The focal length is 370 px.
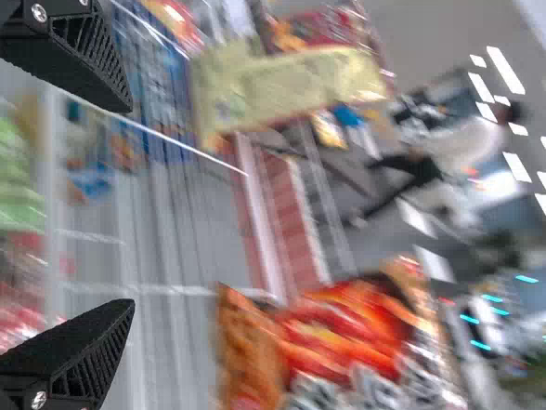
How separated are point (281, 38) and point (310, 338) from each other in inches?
12.96

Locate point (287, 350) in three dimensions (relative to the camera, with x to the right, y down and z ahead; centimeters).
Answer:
(1.1, 11.6, 28.9)

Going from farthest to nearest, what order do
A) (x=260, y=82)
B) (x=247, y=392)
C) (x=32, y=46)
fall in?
(x=260, y=82) → (x=247, y=392) → (x=32, y=46)

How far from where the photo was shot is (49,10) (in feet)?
0.311

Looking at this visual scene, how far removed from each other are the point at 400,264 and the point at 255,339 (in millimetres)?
149

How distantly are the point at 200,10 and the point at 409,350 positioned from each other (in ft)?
1.920

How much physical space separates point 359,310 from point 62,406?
9.73 inches

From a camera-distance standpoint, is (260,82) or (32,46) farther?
(260,82)

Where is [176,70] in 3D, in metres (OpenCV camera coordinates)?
(-0.134, -0.189, 0.511)

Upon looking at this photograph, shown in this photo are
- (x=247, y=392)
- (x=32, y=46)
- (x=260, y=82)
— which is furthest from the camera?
(x=260, y=82)

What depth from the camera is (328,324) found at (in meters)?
0.301

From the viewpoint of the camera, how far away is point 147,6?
524 millimetres

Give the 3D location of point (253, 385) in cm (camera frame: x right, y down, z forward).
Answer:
(-1.5, 14.0, 28.2)

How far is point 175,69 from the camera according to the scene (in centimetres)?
51.1

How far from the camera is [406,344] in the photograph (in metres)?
0.296

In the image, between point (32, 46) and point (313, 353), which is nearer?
point (32, 46)

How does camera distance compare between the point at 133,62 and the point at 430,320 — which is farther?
the point at 133,62

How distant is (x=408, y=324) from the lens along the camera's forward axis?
306 mm

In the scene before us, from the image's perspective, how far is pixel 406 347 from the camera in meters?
0.295

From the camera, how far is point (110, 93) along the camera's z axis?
132mm

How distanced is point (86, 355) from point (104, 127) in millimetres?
437

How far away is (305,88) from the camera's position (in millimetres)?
411

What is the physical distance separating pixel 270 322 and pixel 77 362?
0.212 meters
